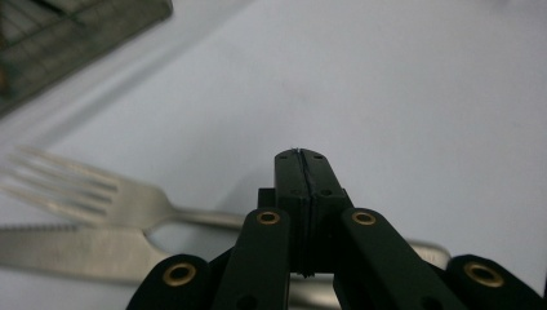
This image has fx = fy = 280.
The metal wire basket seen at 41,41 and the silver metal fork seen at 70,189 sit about 7.6 cm from each other.
